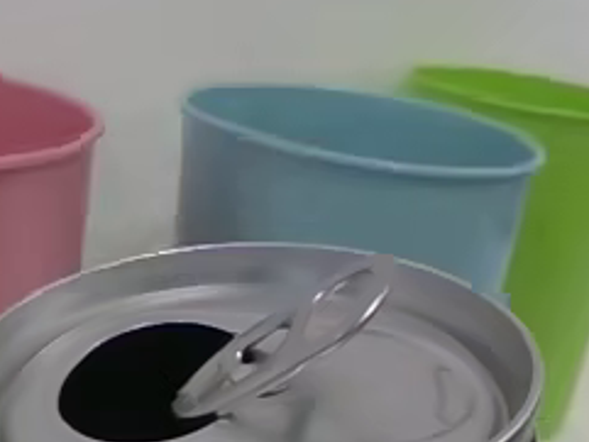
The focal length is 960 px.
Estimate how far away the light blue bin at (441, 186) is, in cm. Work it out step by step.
True size ≈ 14.7 cm
Edges: (184, 152), (521, 208)
Size in the image = √((521 − 184)² + (208 − 152)²) = 342 px
Depth = focal length × true size ÷ size in the image = 960 × 14.7 ÷ 342 = 41.3 cm
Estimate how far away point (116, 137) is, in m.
0.58
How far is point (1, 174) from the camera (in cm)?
30.0
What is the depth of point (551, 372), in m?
0.62
